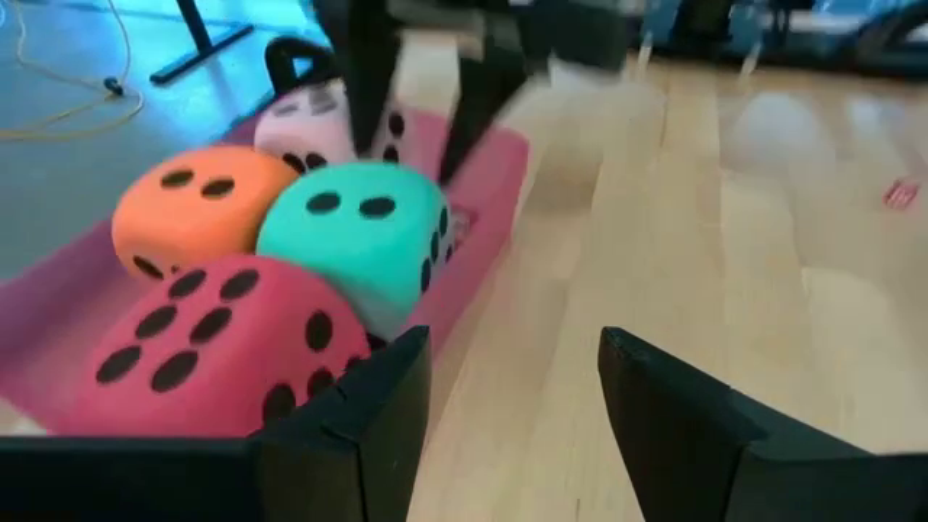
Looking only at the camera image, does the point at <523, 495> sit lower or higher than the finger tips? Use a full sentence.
In the camera image, the point at <523, 495> appears lower than the finger tips.

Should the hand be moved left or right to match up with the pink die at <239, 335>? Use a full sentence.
With respect to the fingers, the pink die at <239, 335> is located on the left.

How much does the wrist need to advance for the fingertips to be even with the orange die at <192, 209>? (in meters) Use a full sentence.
The axial distance from the jaws to the orange die at <192, 209> is 0.128 meters.

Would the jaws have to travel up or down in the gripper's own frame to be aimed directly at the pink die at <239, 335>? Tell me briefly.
It's down.

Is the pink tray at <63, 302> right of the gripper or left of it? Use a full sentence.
To grasp the pink tray at <63, 302>, the jaws have to slide left.

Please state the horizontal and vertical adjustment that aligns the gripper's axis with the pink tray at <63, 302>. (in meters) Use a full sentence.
It's 0.251 meters left and 0.058 meters down in the gripper's frame.

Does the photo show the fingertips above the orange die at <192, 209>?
No.

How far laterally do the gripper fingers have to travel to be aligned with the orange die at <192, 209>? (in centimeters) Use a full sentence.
Measured left/right from the fingertips, the orange die at <192, 209> sits 14.7 centimeters left.

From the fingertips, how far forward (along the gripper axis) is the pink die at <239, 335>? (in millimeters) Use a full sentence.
Along where the gripper points, the separation between its tips and the pink die at <239, 335> is 46 millimeters.

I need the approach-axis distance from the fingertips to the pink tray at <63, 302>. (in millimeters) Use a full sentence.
For the fingertips to be even with the pink tray at <63, 302>, the arm must advance 154 millimeters.

